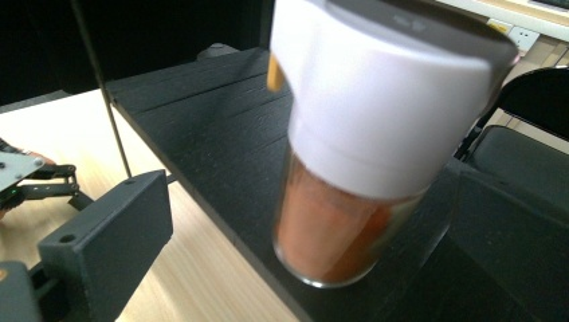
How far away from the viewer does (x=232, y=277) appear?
297 millimetres

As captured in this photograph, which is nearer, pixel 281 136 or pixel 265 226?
pixel 265 226

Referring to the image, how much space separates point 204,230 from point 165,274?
6.2 centimetres

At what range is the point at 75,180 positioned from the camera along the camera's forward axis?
31.2cm

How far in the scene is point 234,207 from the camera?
172 millimetres

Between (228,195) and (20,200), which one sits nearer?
(228,195)

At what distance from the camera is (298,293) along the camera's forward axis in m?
0.138

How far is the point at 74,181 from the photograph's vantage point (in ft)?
1.023

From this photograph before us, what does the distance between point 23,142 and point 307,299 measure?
1.465 feet

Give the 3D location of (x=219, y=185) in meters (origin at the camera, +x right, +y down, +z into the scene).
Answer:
(-0.040, 0.016, 0.183)

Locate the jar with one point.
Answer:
(363, 167)

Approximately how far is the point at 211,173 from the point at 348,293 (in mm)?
108

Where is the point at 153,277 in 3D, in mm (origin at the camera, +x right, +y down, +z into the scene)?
(-127, 113, 282)

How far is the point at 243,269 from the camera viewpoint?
30.5 centimetres

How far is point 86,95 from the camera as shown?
1.589 feet

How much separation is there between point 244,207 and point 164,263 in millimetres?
173

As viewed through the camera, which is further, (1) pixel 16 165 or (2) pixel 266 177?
(1) pixel 16 165

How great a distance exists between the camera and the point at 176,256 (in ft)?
0.990
